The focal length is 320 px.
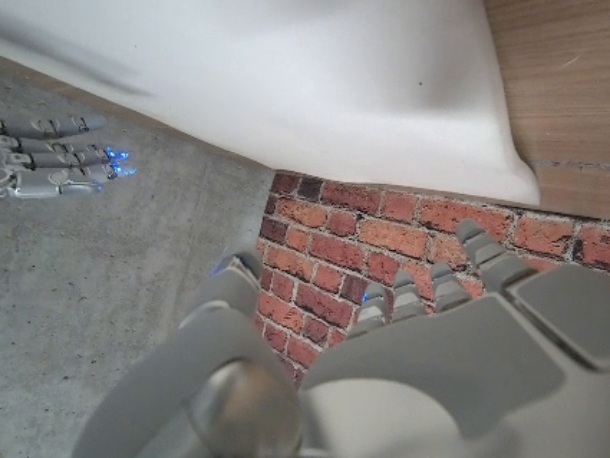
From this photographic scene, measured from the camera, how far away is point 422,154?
1.127 ft

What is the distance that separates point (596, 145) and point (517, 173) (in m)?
0.065

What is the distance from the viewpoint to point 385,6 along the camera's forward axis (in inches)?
6.58

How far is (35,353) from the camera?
798 mm

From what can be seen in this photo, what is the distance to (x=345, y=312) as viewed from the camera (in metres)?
0.794

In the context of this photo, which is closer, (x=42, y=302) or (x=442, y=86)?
(x=442, y=86)

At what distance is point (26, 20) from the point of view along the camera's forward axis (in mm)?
362

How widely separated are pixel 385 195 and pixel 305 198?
0.265 m

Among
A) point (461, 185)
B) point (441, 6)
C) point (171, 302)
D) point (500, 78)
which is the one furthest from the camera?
point (171, 302)

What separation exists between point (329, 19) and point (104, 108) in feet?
2.374

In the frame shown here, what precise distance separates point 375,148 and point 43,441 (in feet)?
3.241

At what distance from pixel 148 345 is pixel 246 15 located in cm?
94.2

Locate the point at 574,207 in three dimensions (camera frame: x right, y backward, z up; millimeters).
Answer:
(414, -434, 31)

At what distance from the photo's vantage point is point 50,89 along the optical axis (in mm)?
730

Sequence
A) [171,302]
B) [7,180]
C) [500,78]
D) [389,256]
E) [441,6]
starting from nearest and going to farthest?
1. [441,6]
2. [500,78]
3. [7,180]
4. [389,256]
5. [171,302]

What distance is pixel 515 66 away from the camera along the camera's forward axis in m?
0.186

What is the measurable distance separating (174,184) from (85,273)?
28.0 cm

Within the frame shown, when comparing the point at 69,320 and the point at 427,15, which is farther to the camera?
the point at 69,320

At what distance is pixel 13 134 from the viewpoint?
0.384 meters

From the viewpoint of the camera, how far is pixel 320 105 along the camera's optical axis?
12.86 inches

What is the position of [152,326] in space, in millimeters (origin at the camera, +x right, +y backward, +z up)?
(-415, -964, -253)

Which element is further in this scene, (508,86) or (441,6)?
(508,86)

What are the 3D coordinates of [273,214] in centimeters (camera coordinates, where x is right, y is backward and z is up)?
(-8.9, -101.4, 3.9)
